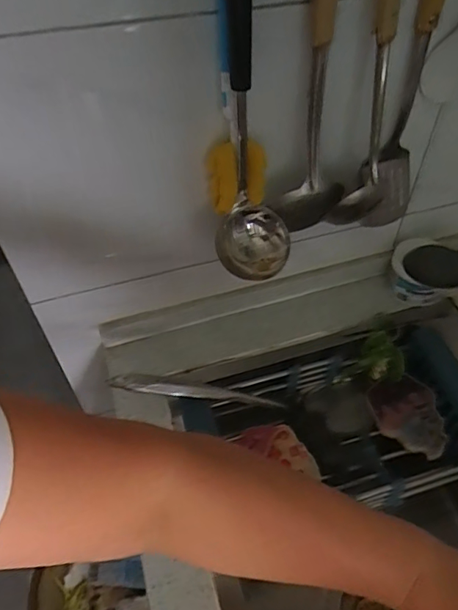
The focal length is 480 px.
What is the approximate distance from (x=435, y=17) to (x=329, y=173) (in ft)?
0.621

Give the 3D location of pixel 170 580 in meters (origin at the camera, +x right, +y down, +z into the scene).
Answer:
(-0.058, 0.276, 0.498)

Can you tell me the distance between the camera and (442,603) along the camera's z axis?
317mm

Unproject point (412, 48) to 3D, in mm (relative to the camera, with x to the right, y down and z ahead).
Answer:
(186, -260, 471)

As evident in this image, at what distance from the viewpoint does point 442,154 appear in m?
0.615

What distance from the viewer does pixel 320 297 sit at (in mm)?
733

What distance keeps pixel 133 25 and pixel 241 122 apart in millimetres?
125

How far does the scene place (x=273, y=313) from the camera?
0.717m

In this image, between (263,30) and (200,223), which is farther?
(200,223)

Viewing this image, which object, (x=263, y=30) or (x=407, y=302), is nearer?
(x=263, y=30)

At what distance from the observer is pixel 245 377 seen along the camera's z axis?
0.656 meters

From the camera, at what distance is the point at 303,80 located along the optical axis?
463 mm

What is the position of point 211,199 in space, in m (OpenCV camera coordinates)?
(-0.019, -0.118, 0.533)

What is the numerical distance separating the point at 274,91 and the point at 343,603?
0.656m

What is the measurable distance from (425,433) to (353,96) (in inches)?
17.64

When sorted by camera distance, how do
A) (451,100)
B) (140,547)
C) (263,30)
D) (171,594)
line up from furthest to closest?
(451,100) > (171,594) > (263,30) > (140,547)

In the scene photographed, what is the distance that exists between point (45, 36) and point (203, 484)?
0.347 metres

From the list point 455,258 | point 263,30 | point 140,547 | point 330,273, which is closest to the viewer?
point 140,547

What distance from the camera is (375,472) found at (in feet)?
2.125

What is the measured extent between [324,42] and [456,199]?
0.373 m

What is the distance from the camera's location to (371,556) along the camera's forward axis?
31.4cm

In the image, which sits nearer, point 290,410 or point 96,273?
point 96,273

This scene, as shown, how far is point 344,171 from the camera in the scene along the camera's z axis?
22.79 inches
